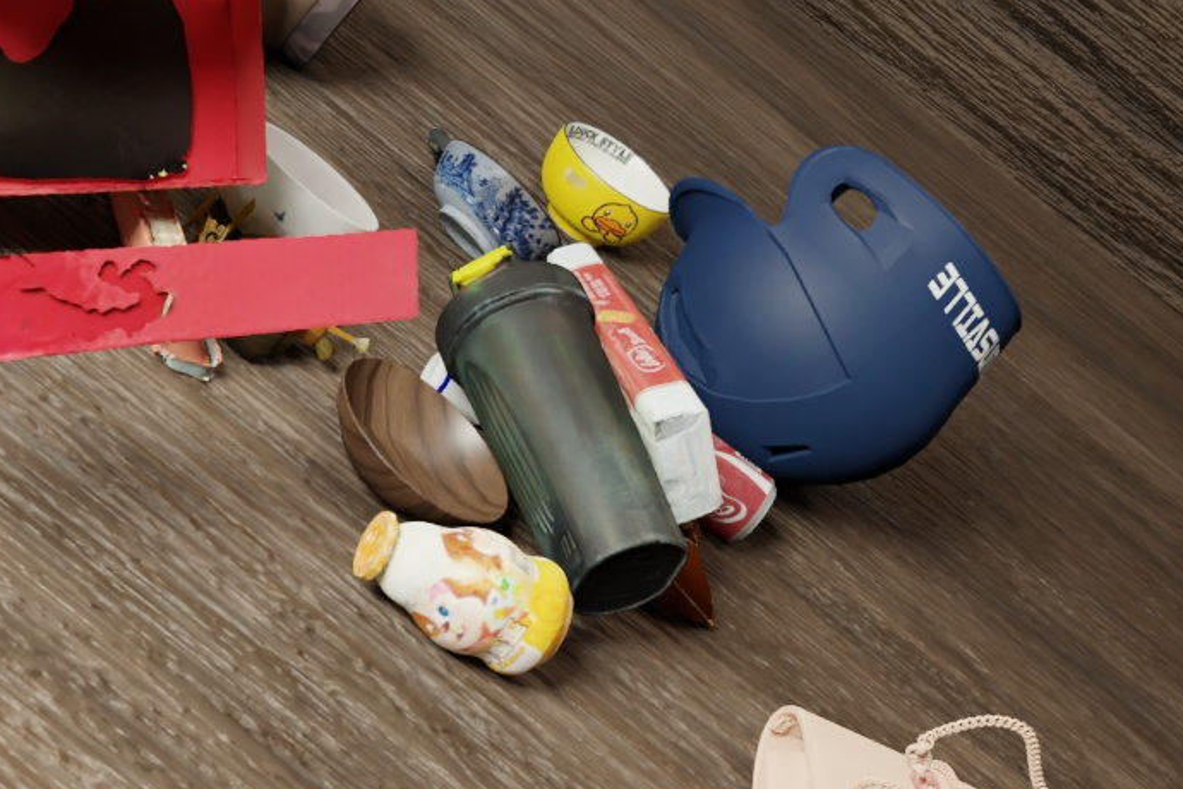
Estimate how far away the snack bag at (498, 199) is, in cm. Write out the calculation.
Edges: (428, 133), (547, 255)
Physical size ≈ 13.2 cm
Apparent size = sqrt((547 - 428)^2 + (255 - 133)^2) = 170 px
Focal length ≈ 1570 px
Distance = focal length * physical size / apparent size = 1570 * 13.2 / 170 = 121.9 cm
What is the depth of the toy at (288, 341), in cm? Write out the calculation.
Edges: (205, 231), (361, 355)
Physical size ≈ 11.4 cm
Apparent size = sqrt((361 - 205)^2 + (355 - 231)^2) = 199 px
Distance = focal length * physical size / apparent size = 1570 * 11.4 / 199 = 89.9 cm
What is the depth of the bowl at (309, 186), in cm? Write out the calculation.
Edges: (220, 195), (362, 195)
Physical size ≈ 8.8 cm
Apparent size = 362 - 220 = 142 px
Distance = focal length * physical size / apparent size = 1570 * 8.8 / 142 = 97.3 cm
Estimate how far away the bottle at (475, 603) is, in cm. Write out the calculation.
Edges: (361, 534), (565, 636)
Physical size ≈ 11.4 cm
Apparent size = sqrt((565 - 361)^2 + (636 - 534)^2) = 228 px
Distance = focal length * physical size / apparent size = 1570 * 11.4 / 228 = 78.5 cm
